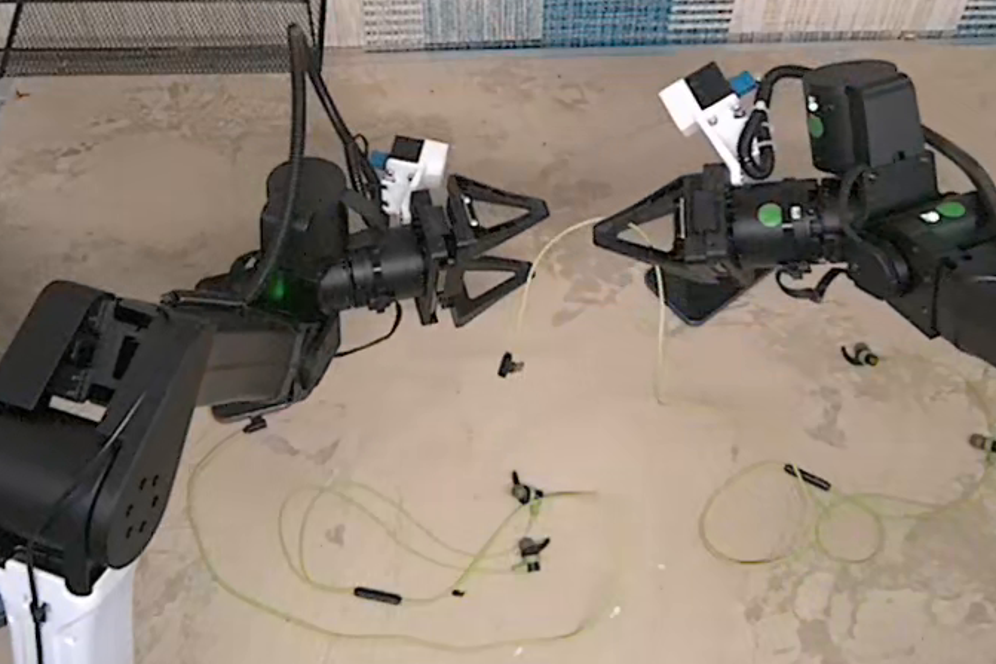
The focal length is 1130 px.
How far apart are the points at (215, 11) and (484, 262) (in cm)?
47.1
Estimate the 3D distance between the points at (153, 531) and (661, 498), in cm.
47.8
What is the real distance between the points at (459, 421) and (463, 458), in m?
0.033
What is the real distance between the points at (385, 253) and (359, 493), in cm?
21.8
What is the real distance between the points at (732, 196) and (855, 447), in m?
0.333
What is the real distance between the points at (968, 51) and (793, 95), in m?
0.228
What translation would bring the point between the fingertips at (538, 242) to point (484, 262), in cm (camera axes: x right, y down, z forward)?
-4.2, 1.8, 3.3
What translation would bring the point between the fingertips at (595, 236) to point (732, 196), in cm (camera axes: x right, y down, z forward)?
8.4, -3.0, -5.3
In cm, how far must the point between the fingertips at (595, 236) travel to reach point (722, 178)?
11.2
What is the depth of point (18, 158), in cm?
115.7
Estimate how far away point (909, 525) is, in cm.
90.2
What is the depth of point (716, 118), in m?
0.779
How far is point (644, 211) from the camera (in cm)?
77.5
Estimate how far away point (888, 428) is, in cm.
96.5
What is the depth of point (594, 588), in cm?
86.4
